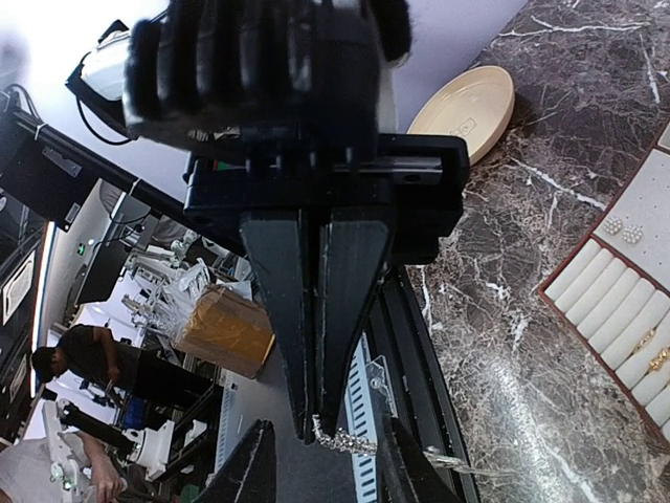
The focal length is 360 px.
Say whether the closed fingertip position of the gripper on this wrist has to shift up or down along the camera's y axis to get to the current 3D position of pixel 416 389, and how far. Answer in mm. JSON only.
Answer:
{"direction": "down", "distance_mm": 77}

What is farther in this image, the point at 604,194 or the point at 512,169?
the point at 512,169

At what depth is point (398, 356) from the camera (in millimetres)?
359

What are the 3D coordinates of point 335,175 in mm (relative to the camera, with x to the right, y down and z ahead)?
(3, -23, 108)

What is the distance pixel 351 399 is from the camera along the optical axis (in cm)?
37.8

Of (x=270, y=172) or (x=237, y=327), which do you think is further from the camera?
(x=237, y=327)

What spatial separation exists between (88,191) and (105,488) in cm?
72.8

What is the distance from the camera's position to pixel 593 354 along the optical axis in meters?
0.173

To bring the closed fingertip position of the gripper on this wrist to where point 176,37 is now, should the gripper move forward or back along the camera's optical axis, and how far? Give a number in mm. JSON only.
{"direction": "back", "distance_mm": 59}

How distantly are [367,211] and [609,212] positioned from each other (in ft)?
0.719

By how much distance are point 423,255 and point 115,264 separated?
954 mm

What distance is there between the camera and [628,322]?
0.531ft

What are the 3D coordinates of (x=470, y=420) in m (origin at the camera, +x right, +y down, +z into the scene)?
(0.117, 0.135, 0.250)

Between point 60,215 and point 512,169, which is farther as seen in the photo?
point 60,215

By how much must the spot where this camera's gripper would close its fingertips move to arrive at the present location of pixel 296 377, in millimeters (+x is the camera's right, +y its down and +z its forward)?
(-9, -12, 16)

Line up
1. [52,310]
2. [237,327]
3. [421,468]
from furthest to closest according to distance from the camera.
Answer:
1. [52,310]
2. [237,327]
3. [421,468]

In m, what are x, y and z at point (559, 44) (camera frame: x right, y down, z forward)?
(0.307, -0.271, 0.345)

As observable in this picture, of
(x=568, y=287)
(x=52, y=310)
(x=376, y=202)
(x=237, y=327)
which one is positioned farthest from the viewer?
(x=52, y=310)

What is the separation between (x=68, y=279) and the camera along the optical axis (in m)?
5.027

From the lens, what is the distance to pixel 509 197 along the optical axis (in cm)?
33.0

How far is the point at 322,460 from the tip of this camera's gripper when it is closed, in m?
0.324

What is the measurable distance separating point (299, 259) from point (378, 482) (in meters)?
0.272

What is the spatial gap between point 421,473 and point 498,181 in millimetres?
355

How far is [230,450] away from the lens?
0.552 m

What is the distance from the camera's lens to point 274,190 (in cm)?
11.0

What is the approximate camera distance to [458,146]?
0.110 metres

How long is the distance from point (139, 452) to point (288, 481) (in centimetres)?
60.5
